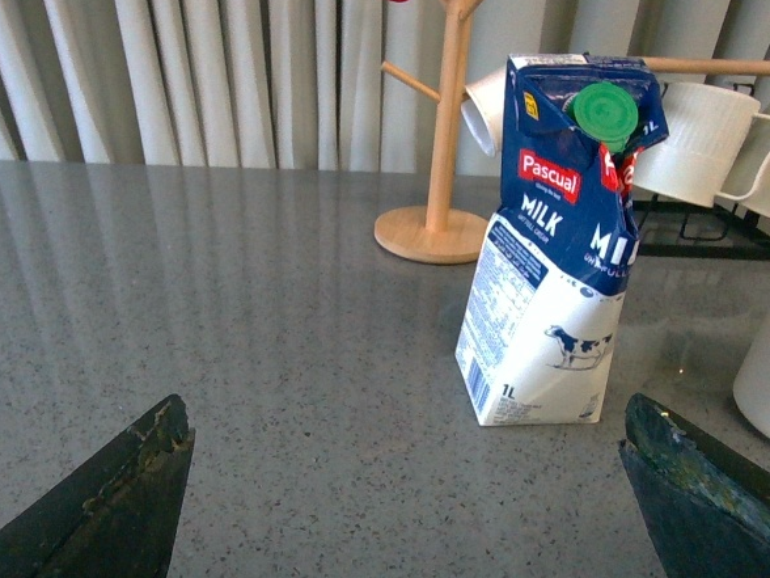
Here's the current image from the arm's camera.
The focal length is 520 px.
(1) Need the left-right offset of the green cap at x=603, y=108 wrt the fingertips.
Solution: The lateral move that lines the hand up with the green cap at x=603, y=108 is 0.105 m to the right.
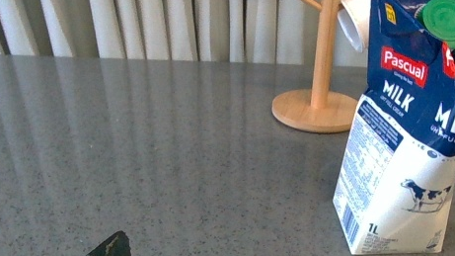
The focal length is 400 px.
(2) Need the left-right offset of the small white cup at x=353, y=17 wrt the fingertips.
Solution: The lateral move that lines the hand up with the small white cup at x=353, y=17 is 0.107 m to the right.
